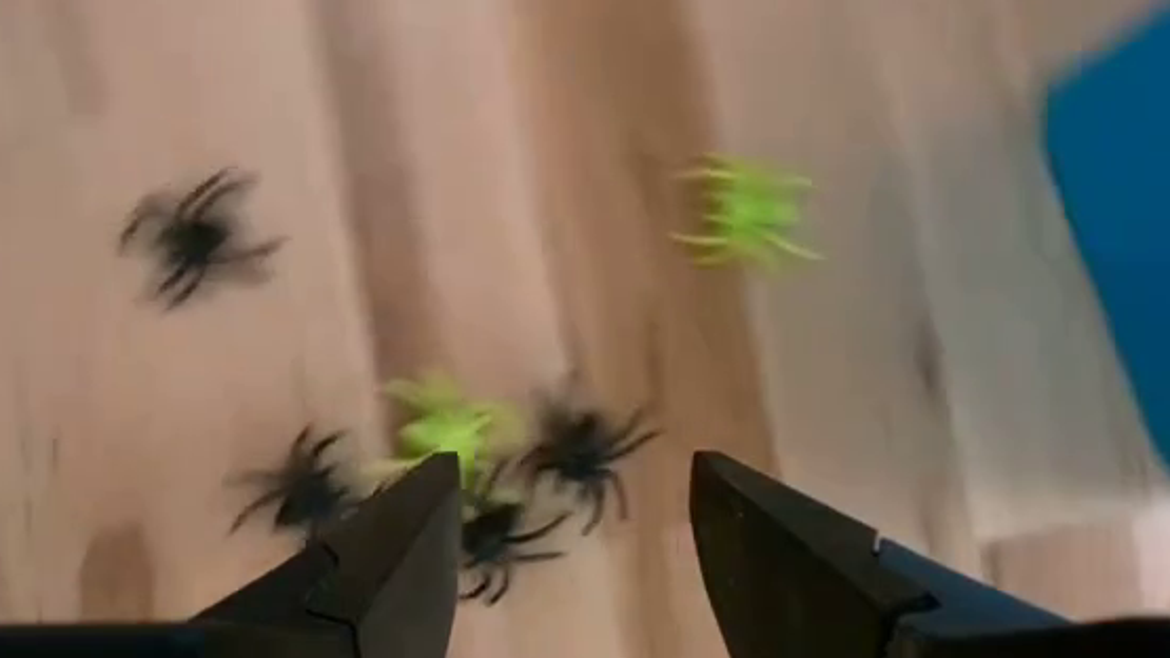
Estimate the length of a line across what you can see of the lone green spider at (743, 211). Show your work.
Real span ≈ 2.4 cm
Opposite edges: (741, 160), (745, 263)
Apparent span = √((745 − 741)² + (263 − 160)²) = 103 px
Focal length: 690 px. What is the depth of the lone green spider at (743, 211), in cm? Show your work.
Depth = focal length × real span / apparent span = 690 × 2.4 / 103 = 16.1 cm
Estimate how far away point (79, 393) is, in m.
0.153
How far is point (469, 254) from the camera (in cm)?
15.7
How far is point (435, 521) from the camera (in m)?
0.082
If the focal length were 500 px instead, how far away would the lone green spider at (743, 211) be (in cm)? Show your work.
Depth = focal length × real span / apparent span = 500 × 2.4 / 103 = 11.7 cm
